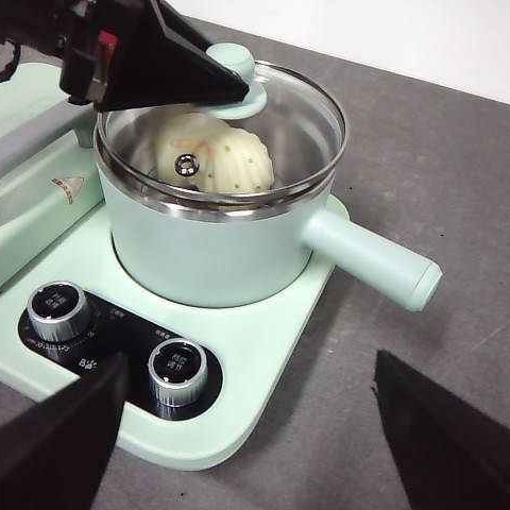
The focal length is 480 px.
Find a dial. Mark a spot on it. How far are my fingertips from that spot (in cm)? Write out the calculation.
Where the fingertips would meet: at (254, 368), depth ≈ 12.3 cm
Dial: at (58, 310), depth ≈ 28.4 cm
Ahead = object depth − fingertip depth = 28.4 − 12.3 = 16.1 cm
Right of the fingertips ≈ -11.4 cm
Down from the fingertips ≈ 0.4 cm
Distance = √(ahead² + right² + down²) = √(16.1² + (-11.4)² + 0.4²) = 19.7 cm
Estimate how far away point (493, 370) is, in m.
0.370
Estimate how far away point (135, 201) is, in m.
0.269
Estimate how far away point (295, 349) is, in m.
0.369
